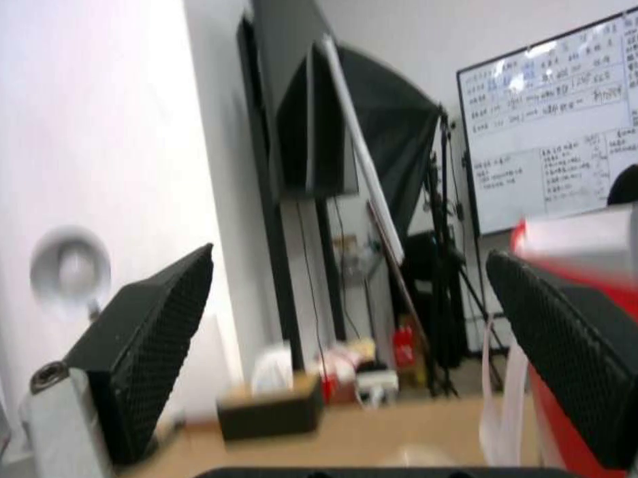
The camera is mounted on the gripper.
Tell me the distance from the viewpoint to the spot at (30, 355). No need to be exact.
112 centimeters
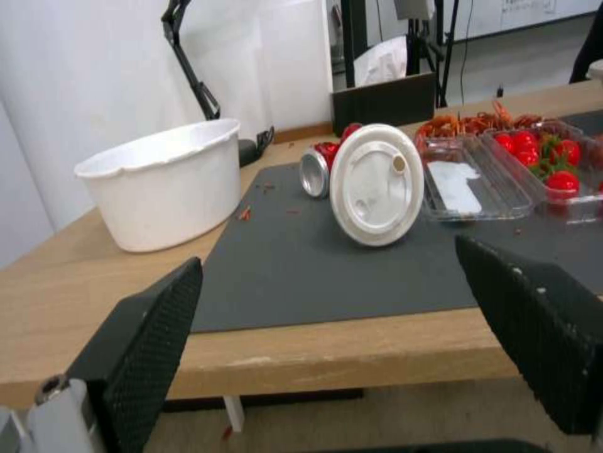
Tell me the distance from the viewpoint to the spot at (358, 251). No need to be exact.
31 centimeters
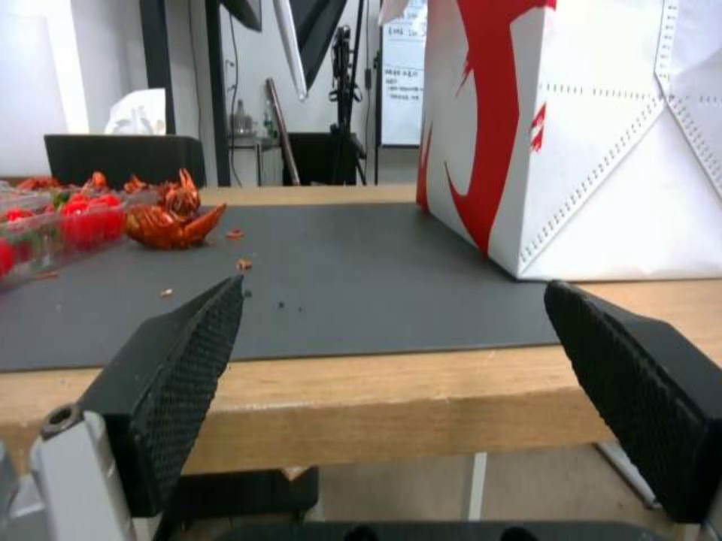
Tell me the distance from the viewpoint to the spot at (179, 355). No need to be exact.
8 centimeters
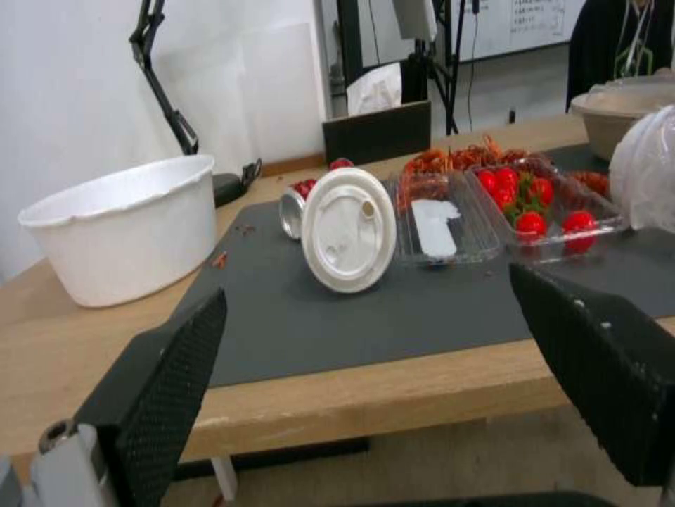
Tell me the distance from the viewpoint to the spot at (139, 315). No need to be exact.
38 centimeters
